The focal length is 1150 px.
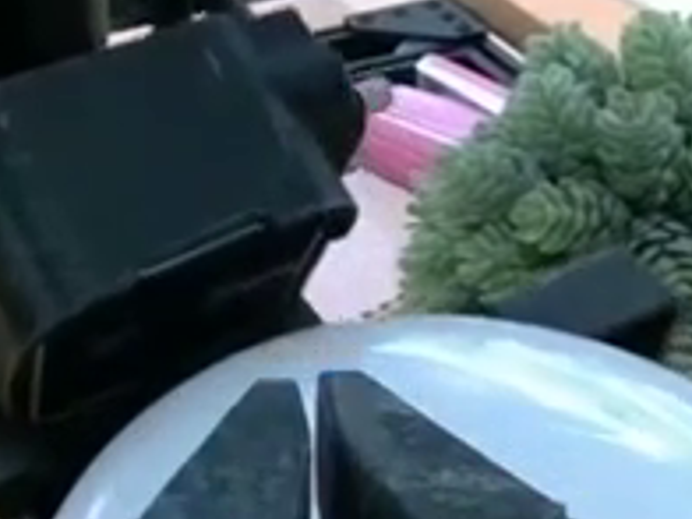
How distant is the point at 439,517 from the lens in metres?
0.08

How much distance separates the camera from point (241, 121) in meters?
0.14

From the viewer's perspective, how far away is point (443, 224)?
31.2 cm

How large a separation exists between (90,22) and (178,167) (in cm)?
6.5

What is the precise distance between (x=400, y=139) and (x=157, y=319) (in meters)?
0.36

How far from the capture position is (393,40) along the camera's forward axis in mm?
608

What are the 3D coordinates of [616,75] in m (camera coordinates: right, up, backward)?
(0.068, 0.047, -0.308)

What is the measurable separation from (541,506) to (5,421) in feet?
0.34

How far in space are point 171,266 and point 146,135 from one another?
17mm

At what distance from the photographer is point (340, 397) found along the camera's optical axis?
0.10 metres

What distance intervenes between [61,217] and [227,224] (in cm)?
2.0

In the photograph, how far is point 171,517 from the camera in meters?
0.08

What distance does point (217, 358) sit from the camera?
0.16 m

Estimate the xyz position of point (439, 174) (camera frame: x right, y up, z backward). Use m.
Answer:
(0.023, 0.022, -0.310)

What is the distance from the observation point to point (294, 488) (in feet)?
0.27

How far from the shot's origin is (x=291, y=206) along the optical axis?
5.56 inches

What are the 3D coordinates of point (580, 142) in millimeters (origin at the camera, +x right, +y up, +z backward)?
(56, 28, -291)

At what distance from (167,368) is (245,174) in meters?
0.03
